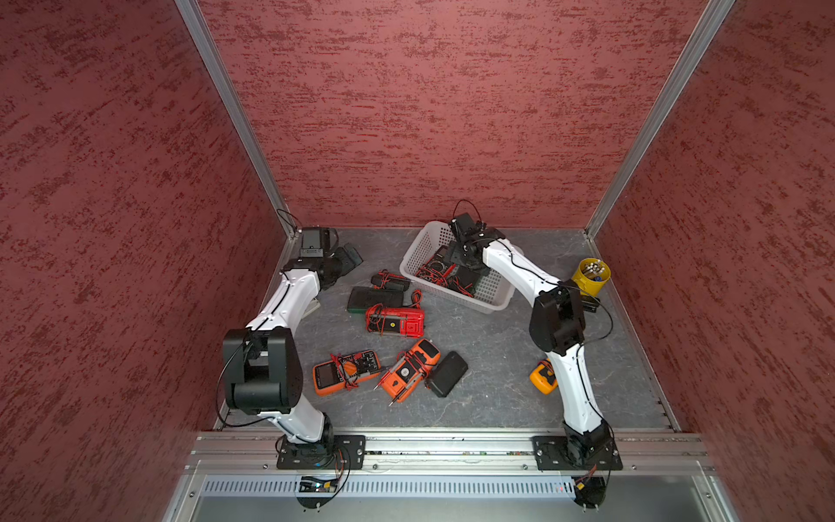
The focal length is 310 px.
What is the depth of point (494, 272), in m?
1.097
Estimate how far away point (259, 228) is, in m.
1.052
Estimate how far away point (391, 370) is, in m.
0.840
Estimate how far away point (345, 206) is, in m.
1.188
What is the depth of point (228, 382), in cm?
45.6
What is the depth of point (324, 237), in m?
0.729
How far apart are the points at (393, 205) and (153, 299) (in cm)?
74.6
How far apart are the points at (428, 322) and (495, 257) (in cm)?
37.9
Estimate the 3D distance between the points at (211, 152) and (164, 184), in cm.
18.3
